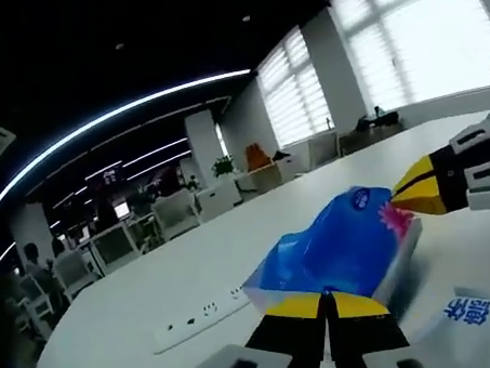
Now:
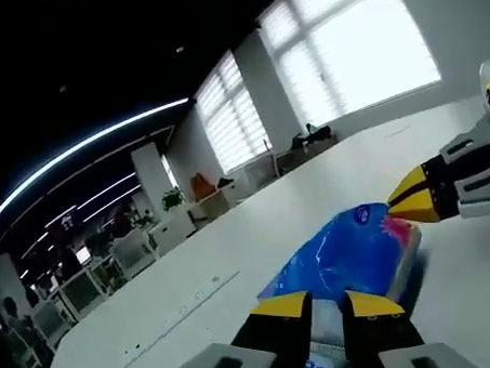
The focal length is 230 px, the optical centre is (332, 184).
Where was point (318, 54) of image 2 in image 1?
[390, 39]
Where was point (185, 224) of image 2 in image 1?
[232, 194]
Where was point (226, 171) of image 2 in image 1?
[283, 145]
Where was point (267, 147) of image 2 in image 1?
[329, 126]
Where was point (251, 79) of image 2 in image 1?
[318, 57]
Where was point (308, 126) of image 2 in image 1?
[377, 109]
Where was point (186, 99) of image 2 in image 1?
[247, 70]
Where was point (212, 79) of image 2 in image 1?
[277, 53]
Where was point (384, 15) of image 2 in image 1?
[459, 8]
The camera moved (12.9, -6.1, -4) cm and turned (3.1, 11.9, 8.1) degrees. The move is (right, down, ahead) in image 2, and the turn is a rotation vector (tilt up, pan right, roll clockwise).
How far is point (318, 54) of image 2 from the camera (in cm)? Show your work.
Same point in image 1: (390, 39)
Lens distortion: too large to triangulate
Depth ≈ 226.6 cm
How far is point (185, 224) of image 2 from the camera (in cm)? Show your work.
Same point in image 1: (232, 194)
Lens distortion: too large to triangulate
Depth ≈ 253.3 cm
